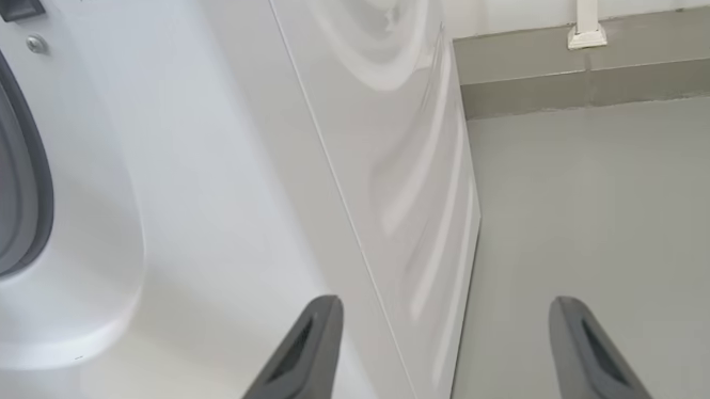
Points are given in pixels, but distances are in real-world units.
As the crow flies, the spot at (168,230) to the spot at (405,283) is 18.3 cm.
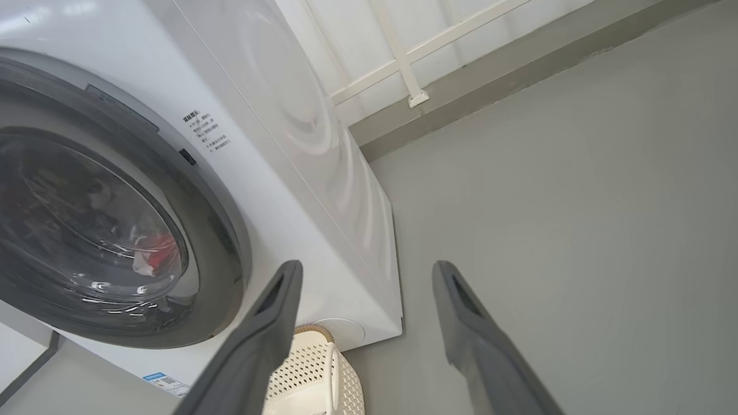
As the crow flies, the spot at (291,174) to the low grey kerb at (531,56) is 93.8 cm.
